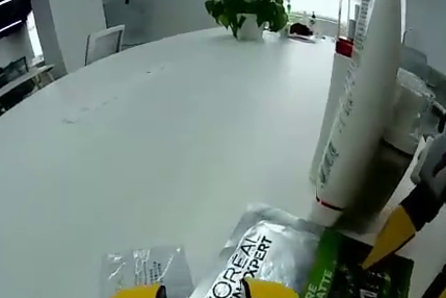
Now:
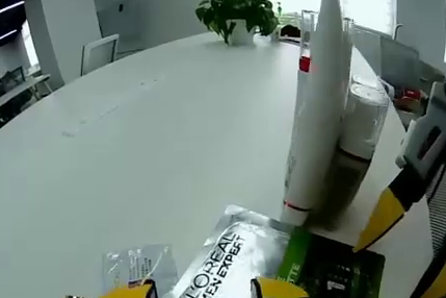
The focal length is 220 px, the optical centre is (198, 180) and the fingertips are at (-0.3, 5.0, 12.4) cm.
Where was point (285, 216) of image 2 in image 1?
[315, 215]
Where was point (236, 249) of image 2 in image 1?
[262, 253]
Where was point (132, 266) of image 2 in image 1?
[138, 271]
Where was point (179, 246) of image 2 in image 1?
[193, 248]
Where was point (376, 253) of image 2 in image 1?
[406, 258]
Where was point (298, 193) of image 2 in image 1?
[335, 190]
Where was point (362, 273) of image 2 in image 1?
[392, 279]
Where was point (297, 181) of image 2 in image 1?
[336, 177]
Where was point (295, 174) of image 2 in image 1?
[335, 168]
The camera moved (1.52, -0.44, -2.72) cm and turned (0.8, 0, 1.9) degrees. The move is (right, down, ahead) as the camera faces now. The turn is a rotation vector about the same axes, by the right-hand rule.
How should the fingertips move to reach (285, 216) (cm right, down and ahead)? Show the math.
Match in image 1: (315, 215)
Lens distortion: too large to triangulate
Estimated depth ≈ 16.9 cm
Right of the camera ≈ 7.1 cm
Down from the camera ≈ 2.9 cm
From the fingertips = (right, down, depth) - fingertips = (7.1, 2.9, 16.9) - (-0.3, 5.0, 12.4) = (7.4, -2.1, 4.5) cm
Between the fingers? no
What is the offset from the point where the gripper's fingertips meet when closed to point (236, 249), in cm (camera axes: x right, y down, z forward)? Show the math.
Match in image 1: (262, 253)
Lens distortion: too large to triangulate
Estimated depth ≈ 16.9 cm
Right of the camera ≈ 3.1 cm
Down from the camera ≈ 5.5 cm
From the fingertips = (right, down, depth) - fingertips = (3.1, 5.5, 16.9) - (-0.3, 5.0, 12.4) = (3.4, 0.5, 4.5) cm
Between the fingers? no
